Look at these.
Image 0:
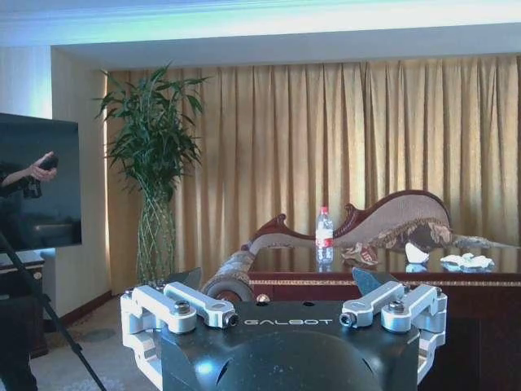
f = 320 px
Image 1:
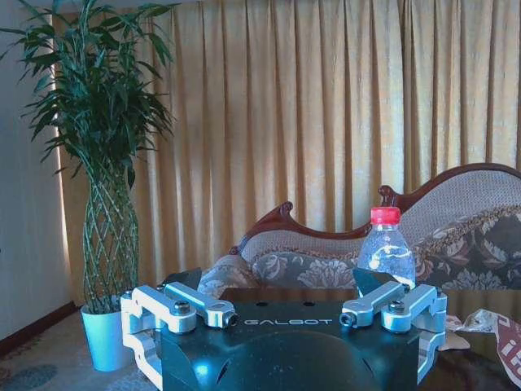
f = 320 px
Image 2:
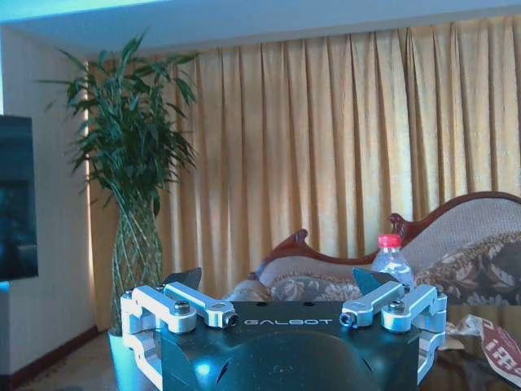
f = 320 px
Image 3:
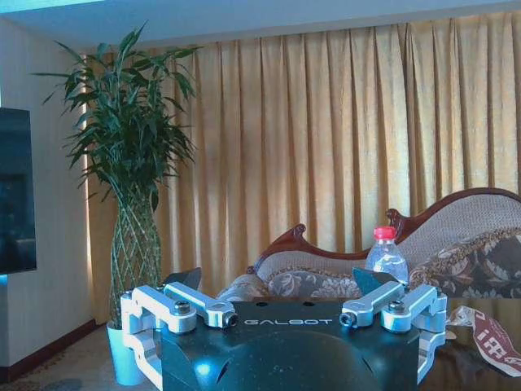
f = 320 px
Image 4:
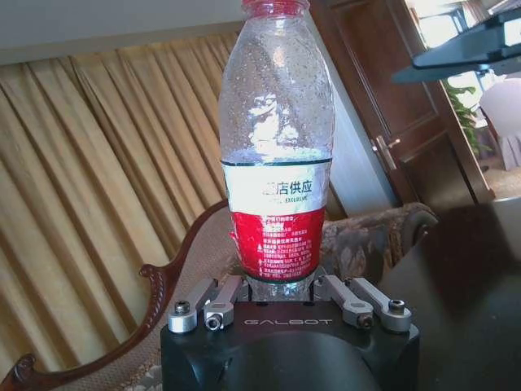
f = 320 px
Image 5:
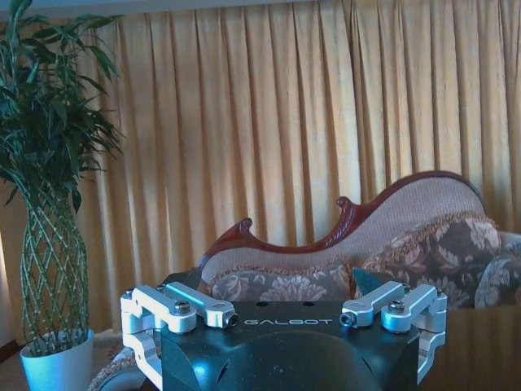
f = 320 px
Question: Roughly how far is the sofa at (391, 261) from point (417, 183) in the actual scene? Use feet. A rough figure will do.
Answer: 2 feet

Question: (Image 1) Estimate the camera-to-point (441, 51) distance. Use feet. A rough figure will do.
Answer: 7 feet

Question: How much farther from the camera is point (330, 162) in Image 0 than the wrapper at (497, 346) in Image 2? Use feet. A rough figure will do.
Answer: 9 feet

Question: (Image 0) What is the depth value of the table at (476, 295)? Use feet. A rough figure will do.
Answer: 3 feet

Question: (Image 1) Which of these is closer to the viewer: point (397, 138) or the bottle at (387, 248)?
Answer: the bottle at (387, 248)

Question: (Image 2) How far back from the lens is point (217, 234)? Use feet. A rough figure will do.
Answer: 9 feet

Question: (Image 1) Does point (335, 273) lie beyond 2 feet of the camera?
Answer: yes

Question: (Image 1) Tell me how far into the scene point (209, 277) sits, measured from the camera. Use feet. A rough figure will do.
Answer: 5 feet

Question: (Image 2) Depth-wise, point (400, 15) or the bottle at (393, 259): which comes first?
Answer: the bottle at (393, 259)

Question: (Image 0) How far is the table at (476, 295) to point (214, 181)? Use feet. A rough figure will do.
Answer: 8 feet

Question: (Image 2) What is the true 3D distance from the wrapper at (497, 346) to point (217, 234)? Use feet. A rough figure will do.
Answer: 7 feet

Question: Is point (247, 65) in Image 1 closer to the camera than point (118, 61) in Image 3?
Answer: no

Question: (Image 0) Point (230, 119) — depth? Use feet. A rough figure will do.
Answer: 11 feet

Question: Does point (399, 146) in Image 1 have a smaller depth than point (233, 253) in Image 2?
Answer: yes

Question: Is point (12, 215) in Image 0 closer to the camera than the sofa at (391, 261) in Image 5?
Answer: no

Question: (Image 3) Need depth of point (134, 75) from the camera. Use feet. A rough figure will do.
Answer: 7 feet

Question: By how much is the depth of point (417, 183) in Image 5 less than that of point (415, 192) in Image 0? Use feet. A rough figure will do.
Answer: 3 feet

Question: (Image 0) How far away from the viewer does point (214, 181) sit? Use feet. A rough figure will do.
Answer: 11 feet

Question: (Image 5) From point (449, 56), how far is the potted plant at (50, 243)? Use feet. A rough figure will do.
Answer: 9 feet

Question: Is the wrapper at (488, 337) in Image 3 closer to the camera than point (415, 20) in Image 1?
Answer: yes

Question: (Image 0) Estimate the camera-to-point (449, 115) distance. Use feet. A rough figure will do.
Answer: 10 feet

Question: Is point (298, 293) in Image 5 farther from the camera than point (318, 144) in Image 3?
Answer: no

